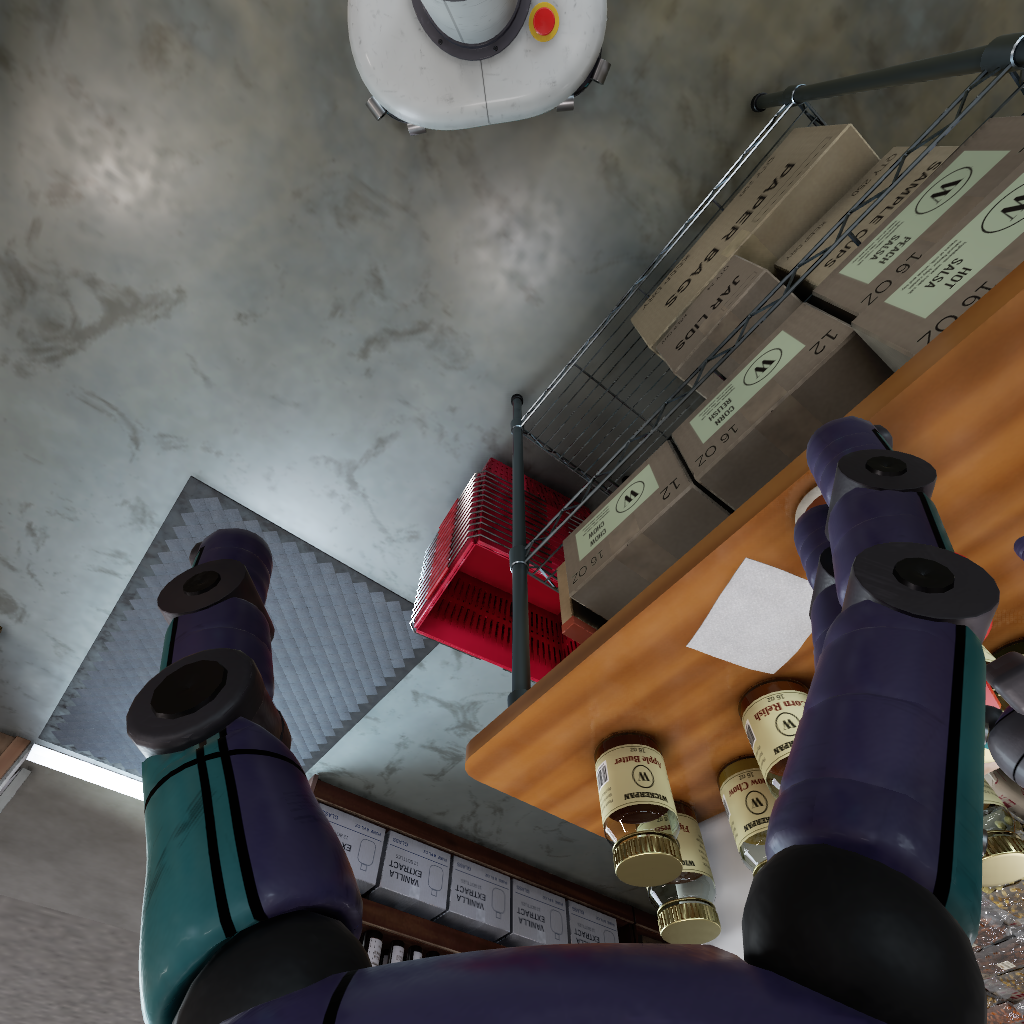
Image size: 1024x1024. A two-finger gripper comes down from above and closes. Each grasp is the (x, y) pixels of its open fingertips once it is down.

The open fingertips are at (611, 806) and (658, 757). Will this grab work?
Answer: No

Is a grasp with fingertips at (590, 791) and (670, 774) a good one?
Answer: Yes

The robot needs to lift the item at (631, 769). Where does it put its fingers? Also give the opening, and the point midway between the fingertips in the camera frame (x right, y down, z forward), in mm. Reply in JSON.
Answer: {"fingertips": [[586, 788], [674, 772]], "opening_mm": 88, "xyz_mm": [117, 266, 568]}

